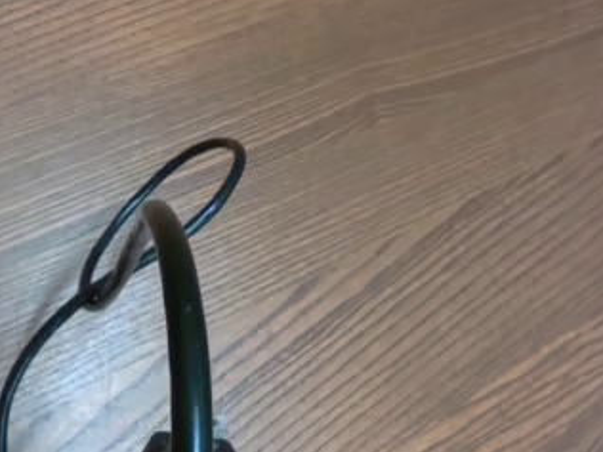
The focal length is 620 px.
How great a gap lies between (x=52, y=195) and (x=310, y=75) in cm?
20.8

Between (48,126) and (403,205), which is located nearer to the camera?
(48,126)

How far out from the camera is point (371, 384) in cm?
40.7

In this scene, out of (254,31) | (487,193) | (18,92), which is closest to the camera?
(18,92)

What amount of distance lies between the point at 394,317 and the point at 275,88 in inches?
7.00

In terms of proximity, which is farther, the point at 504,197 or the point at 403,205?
the point at 504,197

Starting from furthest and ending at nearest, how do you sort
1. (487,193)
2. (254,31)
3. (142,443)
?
(487,193) → (254,31) → (142,443)

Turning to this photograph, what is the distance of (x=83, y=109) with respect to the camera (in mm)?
375

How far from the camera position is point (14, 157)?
0.346 m

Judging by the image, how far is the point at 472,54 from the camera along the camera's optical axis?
54.0cm

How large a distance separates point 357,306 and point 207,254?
0.354ft

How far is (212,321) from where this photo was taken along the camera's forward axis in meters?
0.372

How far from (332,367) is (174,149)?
172 mm

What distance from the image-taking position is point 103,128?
37.7 centimetres

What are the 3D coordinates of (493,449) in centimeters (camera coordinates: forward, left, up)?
(43.3, -12.6, -14.9)

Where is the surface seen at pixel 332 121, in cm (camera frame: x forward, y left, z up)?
(45.7, -2.1, 7.5)

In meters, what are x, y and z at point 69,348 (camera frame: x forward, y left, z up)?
(0.329, 0.129, -0.068)

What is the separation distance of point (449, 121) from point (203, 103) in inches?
7.88

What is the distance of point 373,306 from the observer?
1.395ft

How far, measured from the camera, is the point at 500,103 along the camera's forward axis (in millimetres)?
537

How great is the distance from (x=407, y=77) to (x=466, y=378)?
0.750 ft

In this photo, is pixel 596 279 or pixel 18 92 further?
pixel 596 279

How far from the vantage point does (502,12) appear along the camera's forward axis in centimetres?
57.2
